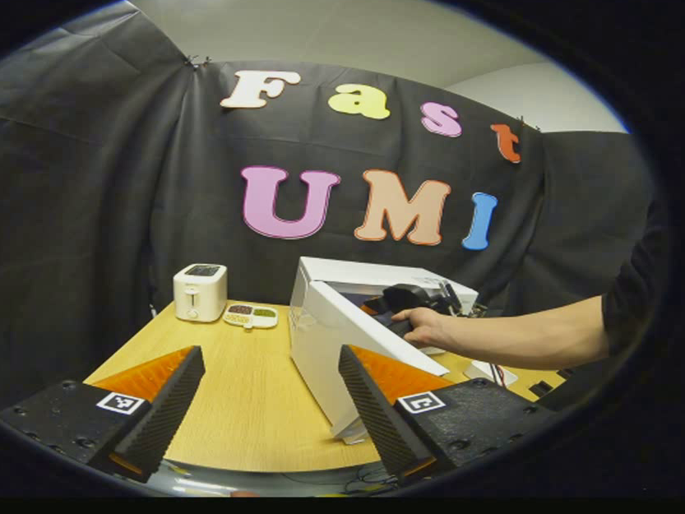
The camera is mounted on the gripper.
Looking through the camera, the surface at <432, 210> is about 91 centimeters away.
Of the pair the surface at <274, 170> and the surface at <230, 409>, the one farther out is the surface at <274, 170>.
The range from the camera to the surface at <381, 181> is 84 centimeters.
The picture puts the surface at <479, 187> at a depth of 94 centimeters.
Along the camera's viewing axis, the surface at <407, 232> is 91 centimeters out.
